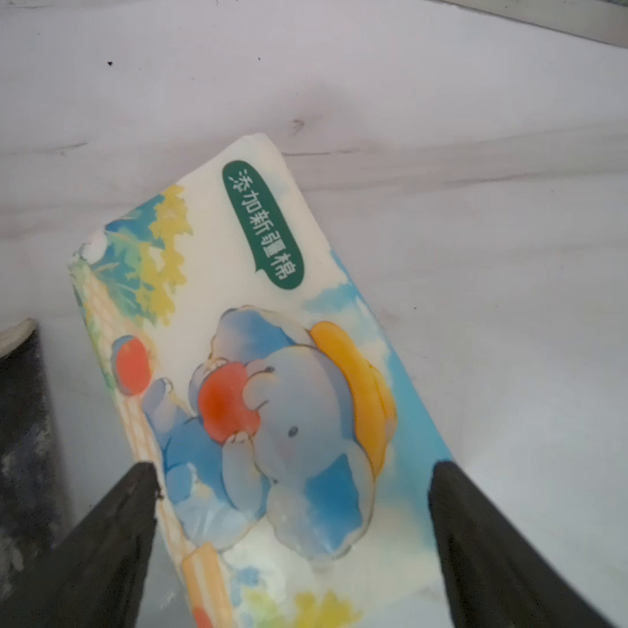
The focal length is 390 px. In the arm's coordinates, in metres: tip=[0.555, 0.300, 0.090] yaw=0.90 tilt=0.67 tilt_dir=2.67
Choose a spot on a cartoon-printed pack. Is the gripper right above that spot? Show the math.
Cartoon-printed pack: pixel (272, 411)
Where the gripper would land: (300, 473)
Gap right in the picture ≈ -0.008 m
Gap up in the picture ≈ 0.015 m
Picture right, in the arm's axes = (cos(yaw), sin(yaw)) = (cos(0.90), sin(0.90)) = (0.622, 0.783)
Picture up, in the arm's axes = (-sin(yaw), cos(yaw)) = (-0.783, 0.622)
Move = gap right × picture right + gap up × picture up = -0.008 × (0.622, 0.783) + 0.015 × (-0.783, 0.622) = (-0.017, 0.003) m
New position = tip + move = (0.555, 0.300) + (-0.017, 0.003) = (0.538, 0.303) m
Length of the move = √((-0.017)² + 0.003²) = 0.017 m
Lined up (within 0.02 m)? 0.017 < 0.02, so yes
